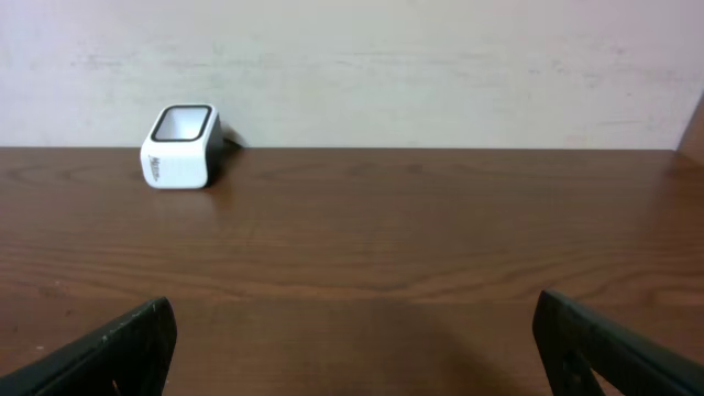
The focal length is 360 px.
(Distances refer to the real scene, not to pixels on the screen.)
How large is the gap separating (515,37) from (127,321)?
22.94 inches

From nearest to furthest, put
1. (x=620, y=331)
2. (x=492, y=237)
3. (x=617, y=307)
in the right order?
(x=620, y=331)
(x=617, y=307)
(x=492, y=237)

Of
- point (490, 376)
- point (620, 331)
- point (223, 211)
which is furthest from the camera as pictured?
point (223, 211)

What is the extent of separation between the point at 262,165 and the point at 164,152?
0.141 m

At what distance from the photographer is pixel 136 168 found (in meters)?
0.547

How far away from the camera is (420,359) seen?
26.8 cm

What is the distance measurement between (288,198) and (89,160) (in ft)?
1.195

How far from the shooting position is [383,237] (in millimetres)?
397

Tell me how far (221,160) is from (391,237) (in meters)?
0.324

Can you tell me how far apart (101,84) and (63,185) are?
0.581 feet

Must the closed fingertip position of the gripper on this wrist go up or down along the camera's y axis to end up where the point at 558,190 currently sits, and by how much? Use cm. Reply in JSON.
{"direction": "up", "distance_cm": 4.3}

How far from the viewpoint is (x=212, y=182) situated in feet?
1.675

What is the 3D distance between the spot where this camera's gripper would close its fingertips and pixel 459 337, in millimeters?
222

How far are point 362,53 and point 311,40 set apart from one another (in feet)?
0.253

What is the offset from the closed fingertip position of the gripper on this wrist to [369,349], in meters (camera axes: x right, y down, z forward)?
(0.016, 0.083, 0.180)

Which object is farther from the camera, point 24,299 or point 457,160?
point 457,160

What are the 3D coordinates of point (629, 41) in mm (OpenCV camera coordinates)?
(406, -224, 510)

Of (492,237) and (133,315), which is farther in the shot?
(492,237)

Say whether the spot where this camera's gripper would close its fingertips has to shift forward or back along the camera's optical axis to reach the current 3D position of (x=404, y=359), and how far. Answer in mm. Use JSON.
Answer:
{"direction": "forward", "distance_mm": 173}

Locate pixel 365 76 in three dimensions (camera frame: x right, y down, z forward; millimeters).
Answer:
(26, -184, 547)

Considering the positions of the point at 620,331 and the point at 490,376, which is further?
the point at 490,376

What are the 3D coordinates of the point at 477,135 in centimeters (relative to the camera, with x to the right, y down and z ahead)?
(21.3, -10.0, 58.8)

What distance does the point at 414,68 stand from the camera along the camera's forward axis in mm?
539

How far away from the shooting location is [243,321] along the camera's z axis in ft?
0.977

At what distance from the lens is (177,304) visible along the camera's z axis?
0.315m

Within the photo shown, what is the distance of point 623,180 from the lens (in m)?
0.507

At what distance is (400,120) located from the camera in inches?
22.84
